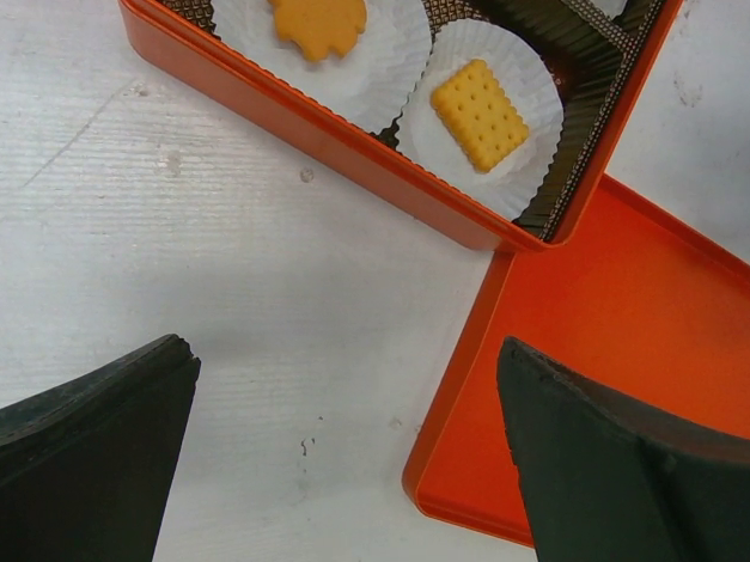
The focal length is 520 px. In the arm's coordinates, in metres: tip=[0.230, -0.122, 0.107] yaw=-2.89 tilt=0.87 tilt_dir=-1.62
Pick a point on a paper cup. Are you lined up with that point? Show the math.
Paper cup: at (471, 40)
Spot straight below the gripper: (279, 309)
Error right in the picture ≈ 0.089 m
Error up in the picture ≈ 0.129 m
Picture right, in the arm's axes = (cos(yaw), sin(yaw)) = (cos(-2.89), sin(-2.89)) = (-0.969, -0.249)
Picture up, in the arm's axes = (-sin(yaw), cos(yaw)) = (0.249, -0.969)
Move = error right × picture right + error up × picture up = 0.089 × (-0.969, -0.249) + 0.129 × (0.249, -0.969) = (-0.054, -0.147) m
Target = tip + move = (0.230, -0.122) + (-0.054, -0.147) = (0.176, -0.269) m
Distance to move = √((-0.054)² + (-0.147)²) = 0.157 m
Lined up (within 0.02 m)? 0.157 ≥ 0.02, so no
